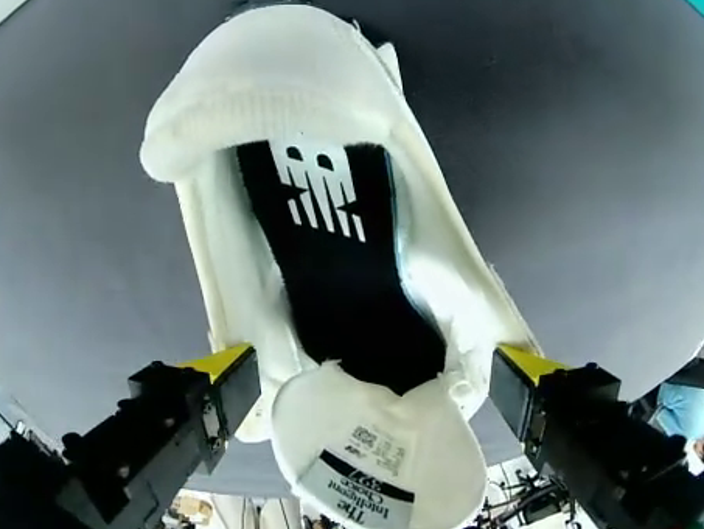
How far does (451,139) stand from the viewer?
6.30 inches

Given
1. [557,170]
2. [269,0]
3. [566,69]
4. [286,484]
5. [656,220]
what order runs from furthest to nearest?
[286,484] > [656,220] > [557,170] > [566,69] > [269,0]

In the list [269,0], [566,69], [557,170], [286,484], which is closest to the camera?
[269,0]

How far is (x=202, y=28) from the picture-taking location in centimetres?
11.7

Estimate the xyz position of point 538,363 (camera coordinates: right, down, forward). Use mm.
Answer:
(58, 33, 88)

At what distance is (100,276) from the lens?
0.188 metres

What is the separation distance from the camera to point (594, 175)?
0.579ft

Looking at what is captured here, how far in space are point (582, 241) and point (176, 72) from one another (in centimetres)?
29.2

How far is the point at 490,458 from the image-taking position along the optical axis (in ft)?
1.362

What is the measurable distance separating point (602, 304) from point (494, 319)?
0.783ft

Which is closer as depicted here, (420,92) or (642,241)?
(420,92)

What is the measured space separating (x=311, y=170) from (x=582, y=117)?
173 millimetres

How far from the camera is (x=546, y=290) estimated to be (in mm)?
228

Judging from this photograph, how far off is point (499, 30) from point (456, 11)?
0.088ft

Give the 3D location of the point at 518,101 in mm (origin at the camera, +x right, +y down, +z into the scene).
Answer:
(93, -90, 149)

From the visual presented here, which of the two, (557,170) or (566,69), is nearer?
(566,69)

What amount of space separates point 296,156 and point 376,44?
72mm

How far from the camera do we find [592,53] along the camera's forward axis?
5.11 inches

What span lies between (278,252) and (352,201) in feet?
0.135

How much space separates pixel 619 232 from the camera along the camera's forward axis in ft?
0.678

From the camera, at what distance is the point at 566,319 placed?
0.253m

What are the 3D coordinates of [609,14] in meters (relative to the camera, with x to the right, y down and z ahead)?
(0.166, -0.158, 0.112)

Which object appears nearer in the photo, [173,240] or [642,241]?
[173,240]
